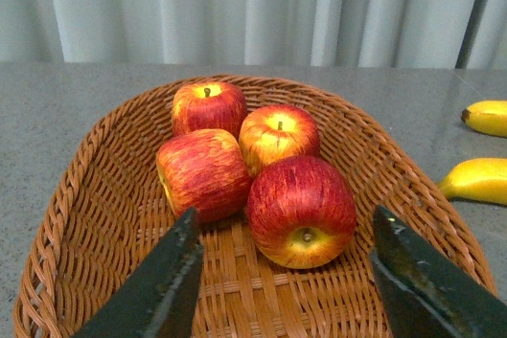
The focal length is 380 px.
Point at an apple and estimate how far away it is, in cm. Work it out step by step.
Location: (299, 211)
Edges: (288, 158), (315, 266)
Size in pixels = sqrt((315 - 288)^2 + (266 - 158)^2) = 111 px
Real size ≈ 7.0 cm
Depth = focal length * real size / size in pixels = 380 * 7.0 / 111 = 24.0 cm
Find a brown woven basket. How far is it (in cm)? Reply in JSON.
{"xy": [107, 214], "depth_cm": 26.8}
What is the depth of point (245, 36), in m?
0.623
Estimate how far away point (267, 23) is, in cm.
61.1
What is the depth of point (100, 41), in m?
0.625
